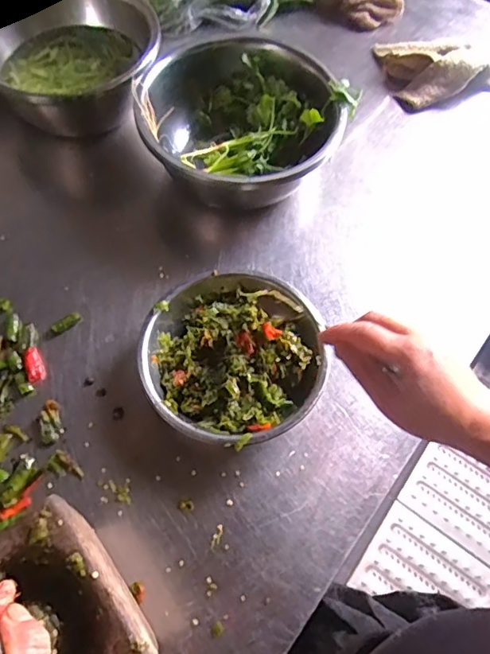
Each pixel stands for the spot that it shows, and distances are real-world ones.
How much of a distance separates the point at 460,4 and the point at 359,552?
1137 millimetres

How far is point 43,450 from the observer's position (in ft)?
1.67

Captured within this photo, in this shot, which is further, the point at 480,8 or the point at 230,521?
the point at 480,8

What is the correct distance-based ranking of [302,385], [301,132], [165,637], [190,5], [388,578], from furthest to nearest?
[388,578] → [190,5] → [301,132] → [302,385] → [165,637]

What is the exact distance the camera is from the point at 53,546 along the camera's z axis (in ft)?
1.12

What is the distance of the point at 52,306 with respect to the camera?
58.1cm

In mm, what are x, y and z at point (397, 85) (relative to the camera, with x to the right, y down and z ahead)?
(226, -359, 760)

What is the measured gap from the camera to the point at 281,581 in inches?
18.27

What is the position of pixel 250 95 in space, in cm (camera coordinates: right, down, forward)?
(0.8, -31.7, 69.9)

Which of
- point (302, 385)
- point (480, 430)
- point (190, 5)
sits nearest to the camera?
point (480, 430)

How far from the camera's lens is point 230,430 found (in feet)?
1.60

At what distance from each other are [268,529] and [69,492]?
0.632 feet

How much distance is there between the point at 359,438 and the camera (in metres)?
0.53

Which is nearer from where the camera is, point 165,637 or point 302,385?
point 165,637

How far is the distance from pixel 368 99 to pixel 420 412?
1.809 ft

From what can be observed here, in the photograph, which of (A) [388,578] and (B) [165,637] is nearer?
(B) [165,637]

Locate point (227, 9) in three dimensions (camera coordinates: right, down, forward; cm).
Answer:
(-2.6, -48.8, 78.8)

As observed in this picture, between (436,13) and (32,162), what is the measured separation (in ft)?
2.27

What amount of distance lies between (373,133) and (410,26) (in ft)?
0.89

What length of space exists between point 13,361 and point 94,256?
0.16 metres

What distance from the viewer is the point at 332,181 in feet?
2.23

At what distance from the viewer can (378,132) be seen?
2.344 feet

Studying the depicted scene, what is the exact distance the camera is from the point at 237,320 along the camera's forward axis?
0.52m
